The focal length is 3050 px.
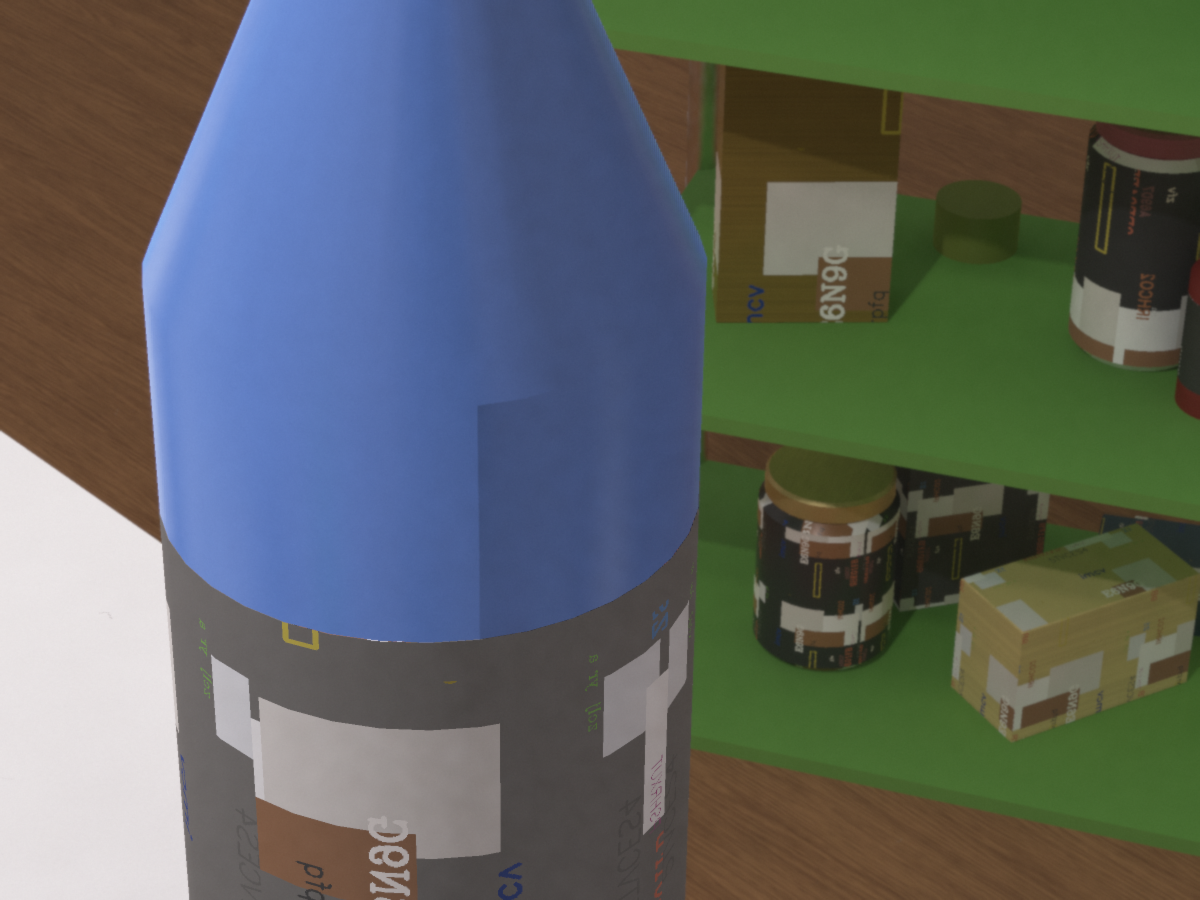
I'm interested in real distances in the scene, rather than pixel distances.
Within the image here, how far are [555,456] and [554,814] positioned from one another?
0.191ft

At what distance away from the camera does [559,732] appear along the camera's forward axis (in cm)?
41.2

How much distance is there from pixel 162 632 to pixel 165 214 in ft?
0.868

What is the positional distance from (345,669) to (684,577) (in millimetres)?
51

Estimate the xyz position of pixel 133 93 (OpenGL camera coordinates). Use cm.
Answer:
(-38.5, 29.4, -251.1)

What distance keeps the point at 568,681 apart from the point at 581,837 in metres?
0.028

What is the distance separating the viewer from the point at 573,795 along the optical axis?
419mm

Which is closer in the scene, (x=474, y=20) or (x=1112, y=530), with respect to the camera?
(x=474, y=20)

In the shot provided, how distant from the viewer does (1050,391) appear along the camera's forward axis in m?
1.680

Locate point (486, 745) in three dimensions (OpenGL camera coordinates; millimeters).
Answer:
(-15, -40, -408)

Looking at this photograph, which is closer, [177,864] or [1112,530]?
[177,864]

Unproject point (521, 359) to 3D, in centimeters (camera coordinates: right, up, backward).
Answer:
(-1.0, 1.1, -38.0)

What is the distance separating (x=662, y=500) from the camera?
1.337 feet

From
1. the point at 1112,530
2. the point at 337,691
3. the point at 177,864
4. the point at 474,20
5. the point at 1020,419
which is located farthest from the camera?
the point at 1112,530

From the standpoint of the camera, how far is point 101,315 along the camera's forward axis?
2.198 meters

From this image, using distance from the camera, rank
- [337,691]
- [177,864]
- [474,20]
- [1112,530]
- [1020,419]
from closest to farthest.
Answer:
[474,20], [337,691], [177,864], [1020,419], [1112,530]

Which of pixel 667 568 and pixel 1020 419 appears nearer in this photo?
pixel 667 568

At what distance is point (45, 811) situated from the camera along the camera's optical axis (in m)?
0.604

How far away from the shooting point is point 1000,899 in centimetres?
166.6

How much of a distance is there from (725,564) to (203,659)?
1509 millimetres

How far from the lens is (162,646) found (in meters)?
0.652

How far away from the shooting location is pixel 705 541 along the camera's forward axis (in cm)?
194.2
